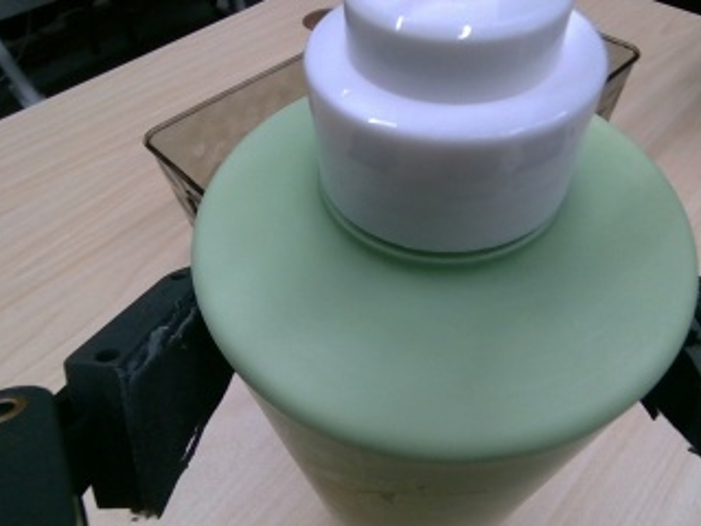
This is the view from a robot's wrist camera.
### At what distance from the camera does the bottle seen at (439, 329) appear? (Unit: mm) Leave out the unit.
58

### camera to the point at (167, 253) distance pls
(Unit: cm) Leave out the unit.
31.6

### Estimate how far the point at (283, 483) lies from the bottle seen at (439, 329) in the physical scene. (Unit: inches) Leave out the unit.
7.7

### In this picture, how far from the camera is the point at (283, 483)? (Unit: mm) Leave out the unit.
224

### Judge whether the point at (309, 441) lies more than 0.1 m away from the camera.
No.

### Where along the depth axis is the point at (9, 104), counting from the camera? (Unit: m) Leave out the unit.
1.555

